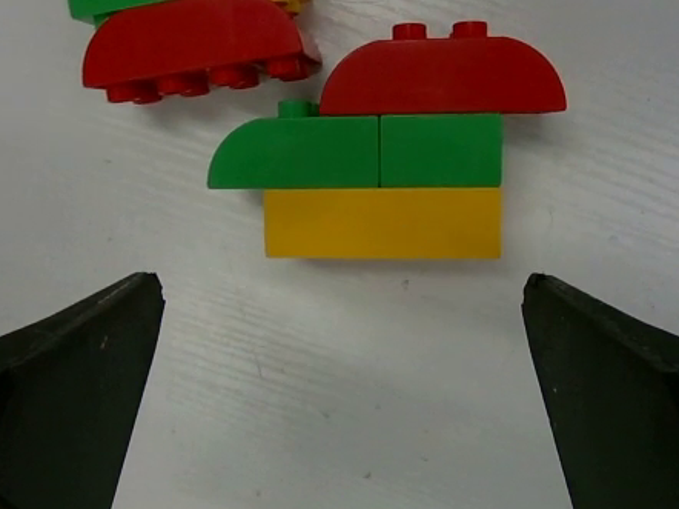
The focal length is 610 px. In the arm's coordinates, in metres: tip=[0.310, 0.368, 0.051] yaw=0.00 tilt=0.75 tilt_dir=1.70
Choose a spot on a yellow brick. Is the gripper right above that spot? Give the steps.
Yellow brick: at (311, 222)
Where the gripper would land: (358, 252)
Error right in the image ≈ -0.010 m
Error up in the image ≈ 0.015 m
Image right, in the arm's axes = (cos(yaw), sin(yaw)) = (cos(0.00), sin(0.00)) = (1.000, 0.000)
Image up, in the arm's axes = (-sin(yaw), cos(yaw)) = (0.000, 1.000)
Move = error right × image right + error up × image up = -0.010 × (1.000, 0.000) + 0.015 × (0.000, 1.000) = (-0.010, 0.015) m
Target = tip + move = (0.310, 0.368) + (-0.010, 0.015) = (0.300, 0.383) m
Distance to move = √((-0.010)² + 0.015²) = 0.018 m
Lined up (within 0.02 m)? 0.018 < 0.02, so yes
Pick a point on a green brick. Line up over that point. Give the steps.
Green brick: at (430, 151)
Where the gripper would land: (358, 252)
Error right in the image ≈ 0.022 m
Error up in the image ≈ 0.033 m
Image right, in the arm's axes = (cos(yaw), sin(yaw)) = (cos(0.00), sin(0.00)) = (1.000, 0.000)
Image up, in the arm's axes = (-sin(yaw), cos(yaw)) = (0.000, 1.000)
Move = error right × image right + error up × image up = 0.022 × (1.000, 0.000) + 0.033 × (0.000, 1.000) = (0.022, 0.033) m
Target = tip + move = (0.310, 0.368) + (0.022, 0.033) = (0.332, 0.401) m
Distance to move = √(0.022² + 0.033²) = 0.040 m
Already lined up (within 0.02 m)? 0.040 ≥ 0.02, so no
